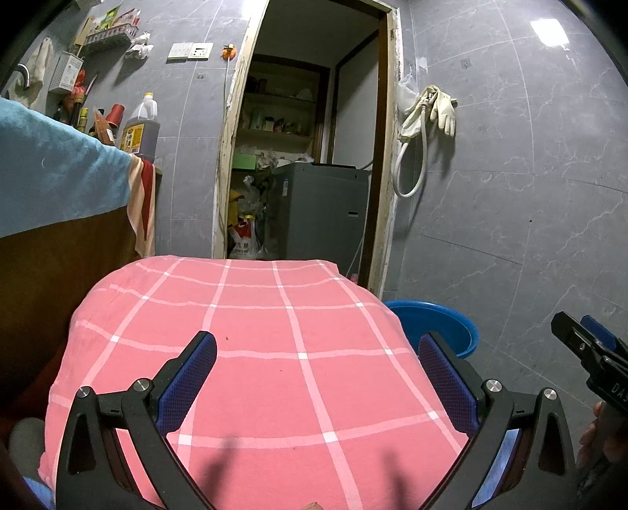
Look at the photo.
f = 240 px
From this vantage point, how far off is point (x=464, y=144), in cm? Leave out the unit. 72.8
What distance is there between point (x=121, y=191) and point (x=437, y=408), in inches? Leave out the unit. 24.7
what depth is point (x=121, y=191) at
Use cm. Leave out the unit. 36.4
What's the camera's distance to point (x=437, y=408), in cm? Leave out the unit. 18.4
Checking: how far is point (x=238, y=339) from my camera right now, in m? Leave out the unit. 0.245
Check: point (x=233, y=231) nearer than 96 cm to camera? no
